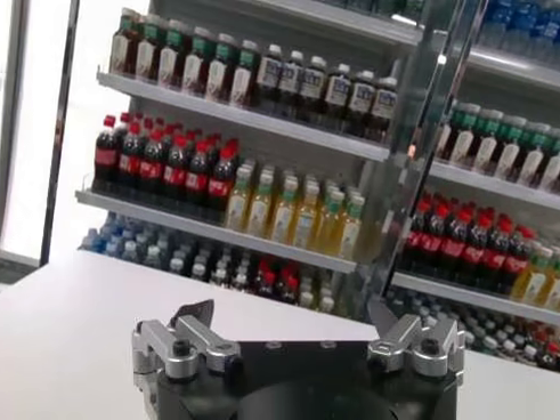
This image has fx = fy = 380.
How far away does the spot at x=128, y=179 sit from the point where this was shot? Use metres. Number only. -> 1.134
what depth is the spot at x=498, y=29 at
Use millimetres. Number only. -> 1114
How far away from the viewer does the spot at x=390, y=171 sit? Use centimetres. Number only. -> 109.1
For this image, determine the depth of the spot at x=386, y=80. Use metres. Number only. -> 1.125
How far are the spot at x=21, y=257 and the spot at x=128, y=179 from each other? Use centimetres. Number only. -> 120.6
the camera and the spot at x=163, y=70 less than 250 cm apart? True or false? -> true
